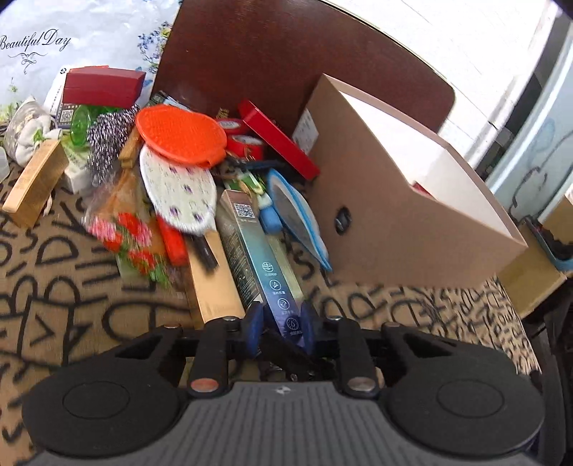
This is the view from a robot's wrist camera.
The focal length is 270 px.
The scene depth at the spot at (338, 165) is 254 mm.
Between the spot at (125, 309) and the spot at (126, 62), the one that lies farther from the camera is the spot at (126, 62).
From the viewpoint of this photo, the spot at (421, 41) is 326 mm away.
Of the spot at (163, 209) and the spot at (274, 393), the camera is farther from the spot at (163, 209).
The distance separating the spot at (421, 41) and the spot at (274, 393) is roughly 543 mm.
